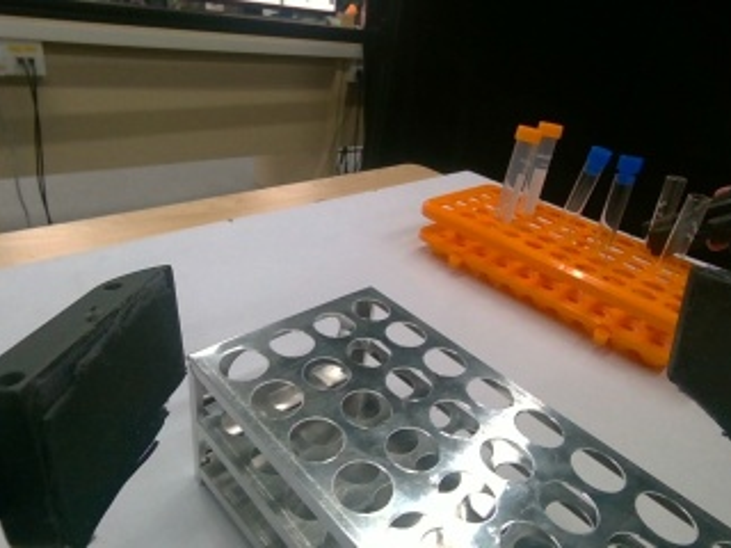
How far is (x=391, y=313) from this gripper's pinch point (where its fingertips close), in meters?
0.13

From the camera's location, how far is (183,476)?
231mm

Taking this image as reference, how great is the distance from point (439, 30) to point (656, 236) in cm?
117.9

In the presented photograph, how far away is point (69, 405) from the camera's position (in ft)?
0.20

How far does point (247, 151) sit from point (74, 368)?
181.1 centimetres

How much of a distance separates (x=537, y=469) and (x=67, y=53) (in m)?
1.54

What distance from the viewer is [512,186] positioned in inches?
16.90

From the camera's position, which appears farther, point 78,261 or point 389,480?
point 78,261

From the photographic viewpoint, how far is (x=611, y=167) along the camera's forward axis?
113.3 centimetres

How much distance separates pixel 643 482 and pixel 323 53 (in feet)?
5.49

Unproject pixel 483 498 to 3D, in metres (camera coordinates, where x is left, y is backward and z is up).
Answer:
(-0.037, -0.157, -0.071)

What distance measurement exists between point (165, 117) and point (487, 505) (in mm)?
1627

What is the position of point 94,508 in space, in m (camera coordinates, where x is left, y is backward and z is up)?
(0.036, -0.066, -0.031)

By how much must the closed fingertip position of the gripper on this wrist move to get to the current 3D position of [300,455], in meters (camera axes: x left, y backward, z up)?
(0.033, -0.051, -0.057)

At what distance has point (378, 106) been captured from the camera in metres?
1.53

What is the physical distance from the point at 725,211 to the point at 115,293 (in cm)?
47.1

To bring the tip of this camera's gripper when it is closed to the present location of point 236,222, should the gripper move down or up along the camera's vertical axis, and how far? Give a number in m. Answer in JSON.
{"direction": "up", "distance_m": 0.052}

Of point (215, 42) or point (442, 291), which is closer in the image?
point (442, 291)

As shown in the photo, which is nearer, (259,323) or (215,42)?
(259,323)

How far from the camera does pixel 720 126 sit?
940 mm

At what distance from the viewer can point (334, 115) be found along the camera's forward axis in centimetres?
189.1

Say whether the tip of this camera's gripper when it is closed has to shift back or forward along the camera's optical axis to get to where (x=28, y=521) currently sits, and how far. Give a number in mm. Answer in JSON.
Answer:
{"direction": "back", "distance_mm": 52}

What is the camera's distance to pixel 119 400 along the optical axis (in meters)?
0.07

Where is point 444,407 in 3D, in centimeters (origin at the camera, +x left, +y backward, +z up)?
(-3.0, -19.1, -5.1)

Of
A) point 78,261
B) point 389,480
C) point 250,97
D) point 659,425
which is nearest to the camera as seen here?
point 389,480

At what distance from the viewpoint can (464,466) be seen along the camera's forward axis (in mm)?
166

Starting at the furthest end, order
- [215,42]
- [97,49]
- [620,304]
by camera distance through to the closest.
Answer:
1. [215,42]
2. [97,49]
3. [620,304]
